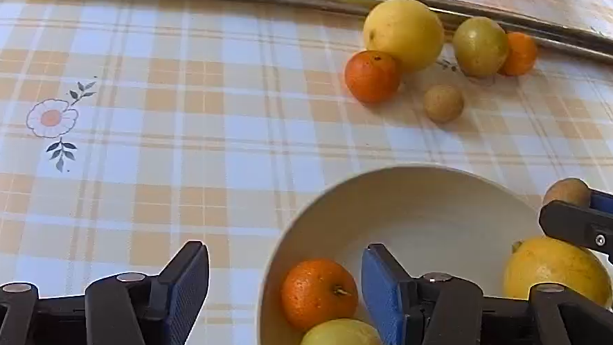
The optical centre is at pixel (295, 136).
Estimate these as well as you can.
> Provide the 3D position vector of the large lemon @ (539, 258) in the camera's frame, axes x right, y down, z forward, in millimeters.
(128, 63, 227)
